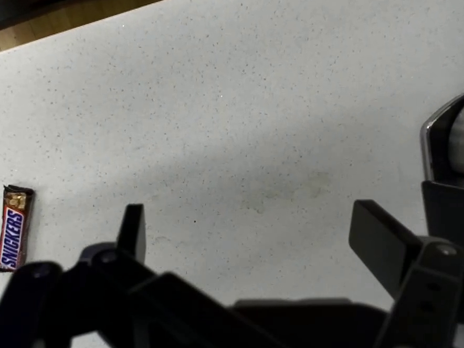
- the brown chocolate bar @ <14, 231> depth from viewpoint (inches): 18.6
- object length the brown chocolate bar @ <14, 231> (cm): 11.0
